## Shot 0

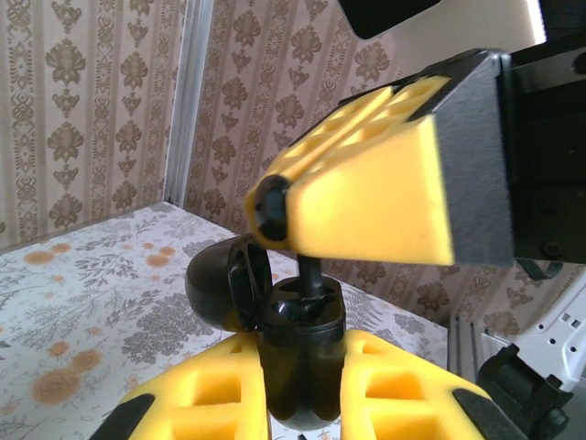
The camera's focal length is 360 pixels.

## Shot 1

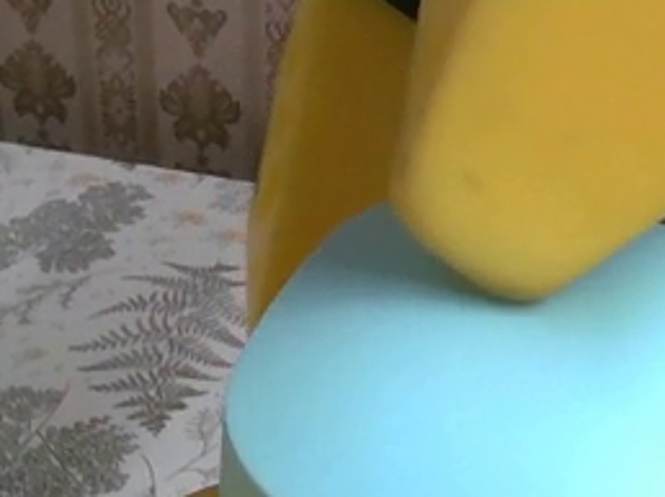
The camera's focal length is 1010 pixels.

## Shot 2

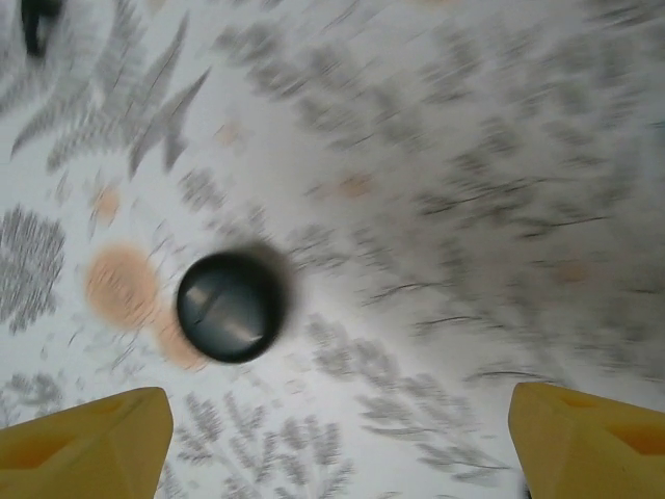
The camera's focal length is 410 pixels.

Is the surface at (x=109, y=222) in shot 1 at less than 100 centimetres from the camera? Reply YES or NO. YES
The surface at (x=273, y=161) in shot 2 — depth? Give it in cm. 18.3
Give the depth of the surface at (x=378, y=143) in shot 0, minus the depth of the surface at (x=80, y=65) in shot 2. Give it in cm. -11.8
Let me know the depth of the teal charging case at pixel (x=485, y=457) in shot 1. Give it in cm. 6.7
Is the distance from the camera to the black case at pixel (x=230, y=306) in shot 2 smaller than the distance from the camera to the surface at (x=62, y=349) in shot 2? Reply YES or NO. YES
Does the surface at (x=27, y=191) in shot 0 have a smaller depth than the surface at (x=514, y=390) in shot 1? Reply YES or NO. NO
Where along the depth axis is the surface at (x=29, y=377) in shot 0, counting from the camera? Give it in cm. 39.4
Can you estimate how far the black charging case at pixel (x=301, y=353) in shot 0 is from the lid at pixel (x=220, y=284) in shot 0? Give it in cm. 2.2
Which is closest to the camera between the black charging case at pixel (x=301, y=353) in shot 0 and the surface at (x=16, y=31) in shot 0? black charging case at pixel (x=301, y=353) in shot 0
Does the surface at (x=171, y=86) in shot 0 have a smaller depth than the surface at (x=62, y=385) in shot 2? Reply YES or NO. NO
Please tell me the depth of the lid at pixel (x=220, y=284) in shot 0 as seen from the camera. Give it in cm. 7.3
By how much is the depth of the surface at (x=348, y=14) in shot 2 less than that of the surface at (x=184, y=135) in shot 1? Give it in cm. 64.9
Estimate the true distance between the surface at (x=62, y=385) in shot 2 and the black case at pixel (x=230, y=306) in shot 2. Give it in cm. 11.1
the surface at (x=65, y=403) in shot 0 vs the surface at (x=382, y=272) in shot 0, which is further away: surface at (x=382, y=272) in shot 0
